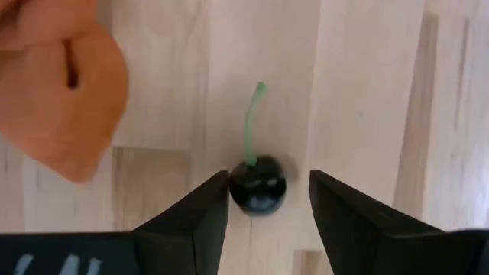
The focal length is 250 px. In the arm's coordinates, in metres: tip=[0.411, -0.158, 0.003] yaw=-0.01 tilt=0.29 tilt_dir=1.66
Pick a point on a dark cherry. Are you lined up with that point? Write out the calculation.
Dark cherry: pixel (259, 187)
Going straight down, the gripper lands at: (273, 179)
Gap right in the picture ≈ -0.006 m
Gap up in the picture ≈ -0.001 m
Picture right, in the arm's axes = (cos(yaw), sin(yaw)) = (cos(-0.01), sin(-0.01)) = (1.000, -0.010)
Picture up, in the arm's axes = (-sin(yaw), cos(yaw)) = (0.010, 1.000)
Move = gap right × picture right + gap up × picture up = -0.006 × (1.000, -0.010) + (-0.001) × (0.010, 1.000) = (-0.006, -0.001) m
Target = tip + move = (0.411, -0.158) + (-0.006, -0.001) = (0.405, -0.159) m
Distance to move = √((-0.006)² + (-0.001)²) = 0.006 m
Lined up (within 0.02 m)? 0.006 < 0.02, so yes
